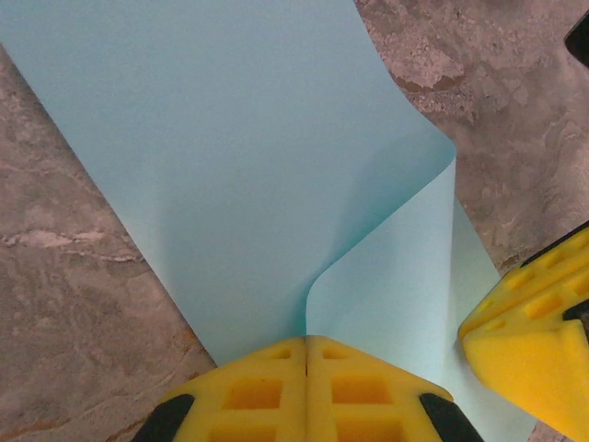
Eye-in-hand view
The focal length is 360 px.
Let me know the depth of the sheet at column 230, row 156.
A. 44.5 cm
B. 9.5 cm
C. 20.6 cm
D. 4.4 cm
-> B. 9.5 cm
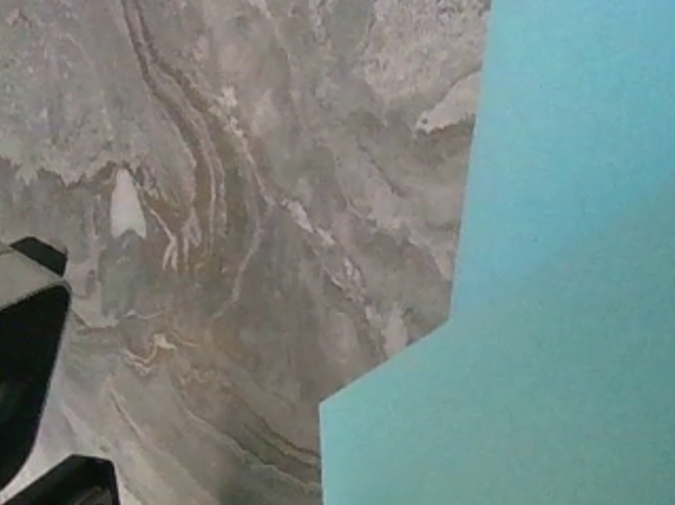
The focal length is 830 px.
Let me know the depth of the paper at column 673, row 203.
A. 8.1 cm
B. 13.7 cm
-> A. 8.1 cm
